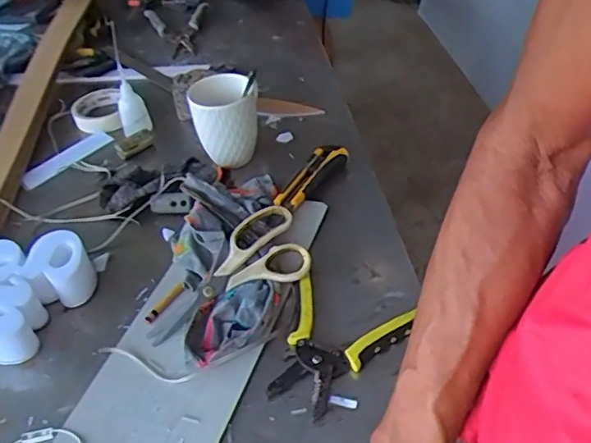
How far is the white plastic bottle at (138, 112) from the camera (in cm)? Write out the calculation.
Opposite edges: (124, 80), (138, 132)
Actual size across the line of sight: about 7.8 cm
Apparent size = sqrt((138 - 124)^2 + (132 - 80)^2) = 54 px
Focal length: about 580 px
Depth = focal length * actual size / apparent size = 580 * 7.8 / 54 = 83.8 cm
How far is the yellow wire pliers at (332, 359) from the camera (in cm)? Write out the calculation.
Opposite edges: (310, 274), (268, 399)
Actual size across the line of sight: about 12.1 cm
Apparent size = sqrt((310 - 268)^2 + (399 - 274)^2) = 132 px
Depth = focal length * actual size / apparent size = 580 * 12.1 / 132 = 53.2 cm
